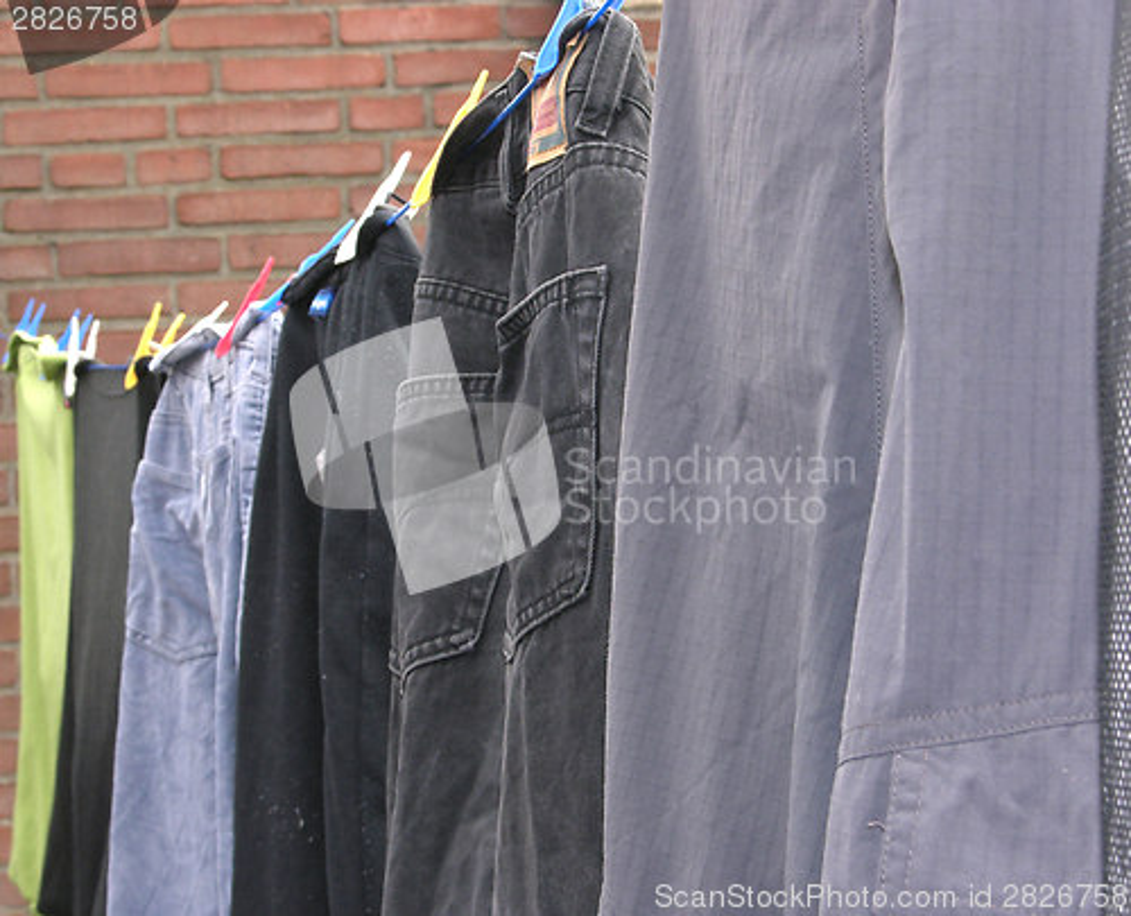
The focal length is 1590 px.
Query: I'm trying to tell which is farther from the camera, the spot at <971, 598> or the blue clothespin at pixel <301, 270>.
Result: The blue clothespin at pixel <301, 270>
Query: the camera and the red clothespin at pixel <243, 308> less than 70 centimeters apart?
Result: No
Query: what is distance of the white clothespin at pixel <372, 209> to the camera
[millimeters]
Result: About 975 millimeters
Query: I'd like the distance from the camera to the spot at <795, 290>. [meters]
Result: About 0.653 meters
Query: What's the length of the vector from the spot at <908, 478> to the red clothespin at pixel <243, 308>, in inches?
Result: About 24.8 inches
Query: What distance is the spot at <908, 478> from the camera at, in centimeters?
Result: About 59.8 centimeters
